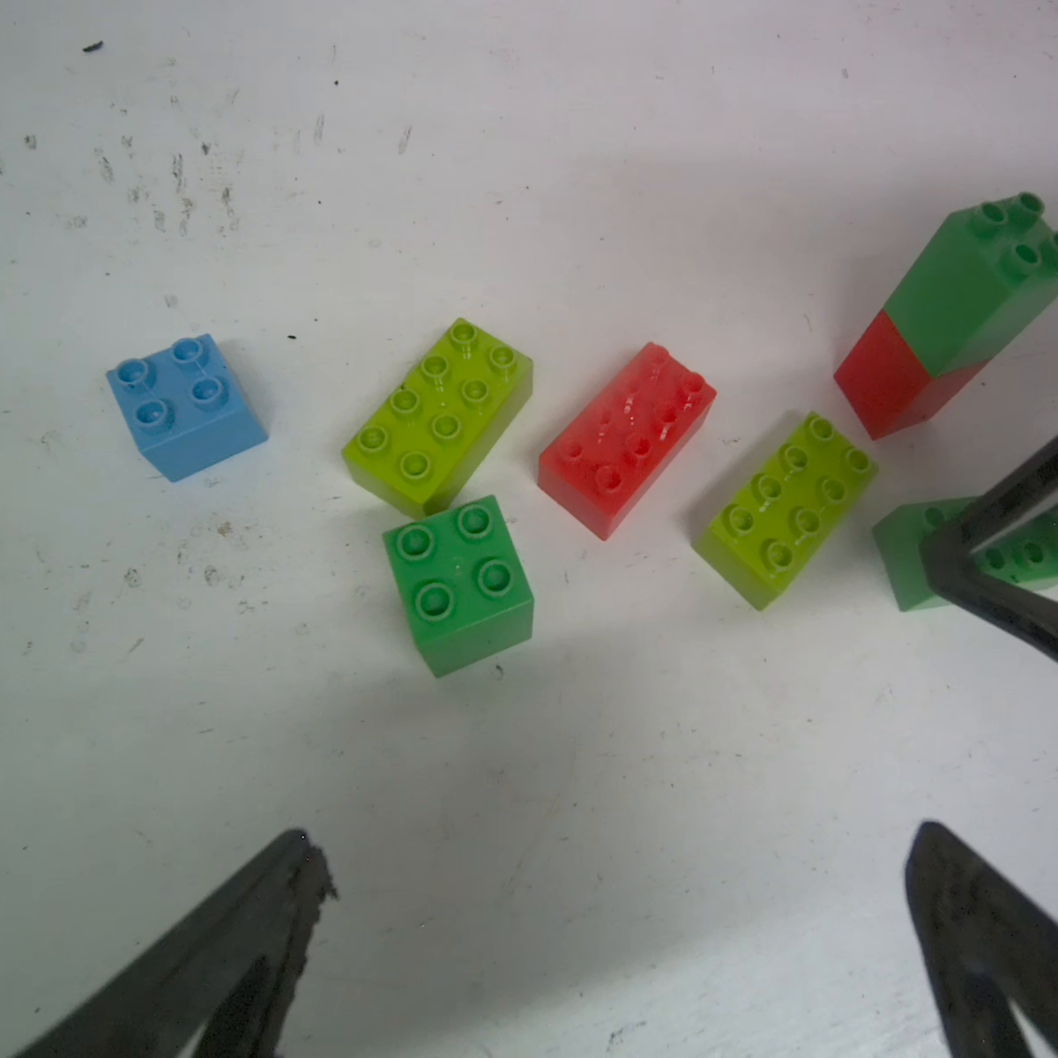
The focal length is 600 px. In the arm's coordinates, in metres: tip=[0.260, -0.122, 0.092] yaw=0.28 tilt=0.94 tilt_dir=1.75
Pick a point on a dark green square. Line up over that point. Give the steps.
Dark green square: at (461, 583)
Going straight down, the gripper lands at: (578, 849)
Error right in the picture ≈ -0.035 m
Error up in the picture ≈ 0.059 m
Picture right, in the arm's axes = (cos(yaw), sin(yaw)) = (cos(0.28), sin(0.28)) = (0.961, 0.276)
Picture up, in the arm's axes = (-sin(yaw), cos(yaw)) = (-0.276, 0.961)
Move = error right × picture right + error up × picture up = -0.035 × (0.961, 0.276) + 0.059 × (-0.276, 0.961) = (-0.050, 0.047) m
Target = tip + move = (0.260, -0.122) + (-0.050, 0.047) = (0.210, -0.075) m
Length of the move = √((-0.050)² + 0.047²) = 0.069 m
Lined up before moving (within 0.02 m)? 0.069 ≥ 0.02, so no
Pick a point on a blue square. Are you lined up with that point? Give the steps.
Blue square: at (185, 403)
Going straight down, the gripper lands at: (578, 849)
Error right in the picture ≈ -0.127 m
Error up in the picture ≈ 0.117 m
Picture right, in the arm's axes = (cos(yaw), sin(yaw)) = (cos(0.28), sin(0.28)) = (0.961, 0.276)
Picture up, in the arm's axes = (-sin(yaw), cos(yaw)) = (-0.276, 0.961)
Move = error right × picture right + error up × picture up = -0.127 × (0.961, 0.276) + 0.117 × (-0.276, 0.961) = (-0.154, 0.077) m
Target = tip + move = (0.260, -0.122) + (-0.154, 0.077) = (0.106, -0.045) m
Length of the move = √((-0.154)² + 0.077²) = 0.172 m
Lined up (within 0.02 m)? 0.172 ≥ 0.02, so no
